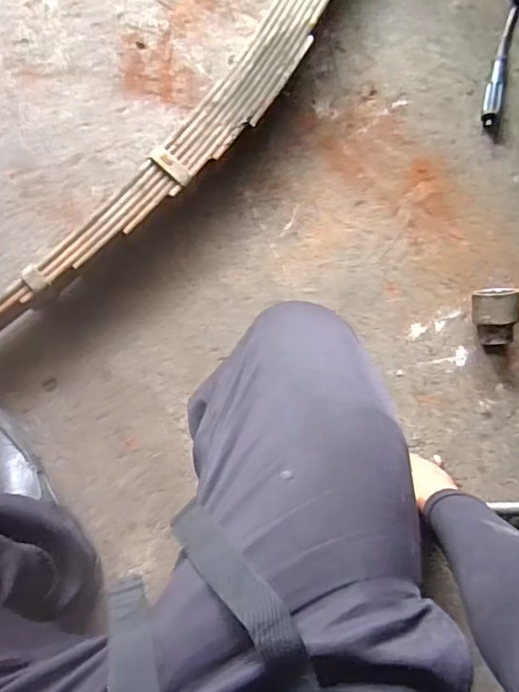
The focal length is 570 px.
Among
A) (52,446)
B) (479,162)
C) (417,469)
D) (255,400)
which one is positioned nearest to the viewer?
(255,400)

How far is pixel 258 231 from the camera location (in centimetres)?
82.6

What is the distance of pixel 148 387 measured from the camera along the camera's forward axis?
0.787 m

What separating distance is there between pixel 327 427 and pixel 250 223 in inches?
16.46

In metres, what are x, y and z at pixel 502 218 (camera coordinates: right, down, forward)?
(0.372, -0.195, 0.884)

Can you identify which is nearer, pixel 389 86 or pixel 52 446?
pixel 52 446

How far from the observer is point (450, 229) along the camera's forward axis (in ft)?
2.823

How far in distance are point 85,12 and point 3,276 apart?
408mm

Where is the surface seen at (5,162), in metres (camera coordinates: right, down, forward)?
(-0.357, -0.258, 0.811)

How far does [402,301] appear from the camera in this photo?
2.730 feet

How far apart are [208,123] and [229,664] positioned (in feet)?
2.102

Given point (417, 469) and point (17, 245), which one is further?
point (17, 245)

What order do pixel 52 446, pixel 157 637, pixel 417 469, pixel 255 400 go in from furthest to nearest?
pixel 52 446
pixel 417 469
pixel 255 400
pixel 157 637

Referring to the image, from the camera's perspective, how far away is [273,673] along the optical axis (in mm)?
393

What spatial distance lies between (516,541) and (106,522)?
50.7 centimetres

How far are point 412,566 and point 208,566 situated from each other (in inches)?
7.12

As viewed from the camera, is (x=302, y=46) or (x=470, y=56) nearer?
(x=302, y=46)

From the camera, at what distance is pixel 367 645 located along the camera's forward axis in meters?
0.428

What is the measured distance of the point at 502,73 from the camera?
2.851 ft

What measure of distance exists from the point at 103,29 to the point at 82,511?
0.688 m

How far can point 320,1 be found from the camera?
0.804m

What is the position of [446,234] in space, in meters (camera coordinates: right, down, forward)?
(0.278, -0.165, 0.856)

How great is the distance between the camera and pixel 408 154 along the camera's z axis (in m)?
0.847
